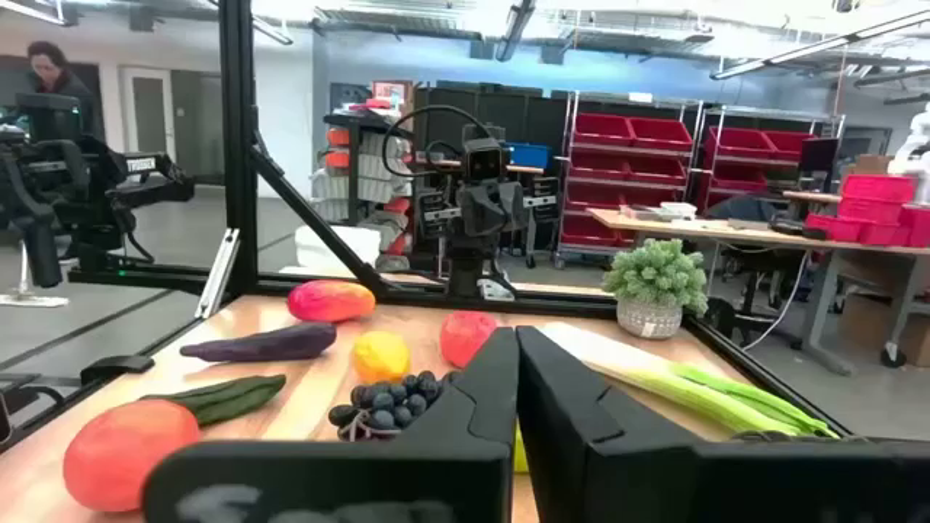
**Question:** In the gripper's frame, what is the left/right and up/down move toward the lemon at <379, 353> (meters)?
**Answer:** Left by 0.100m / down by 0.200m.

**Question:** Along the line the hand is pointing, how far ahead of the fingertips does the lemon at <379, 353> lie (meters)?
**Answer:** 0.323m.

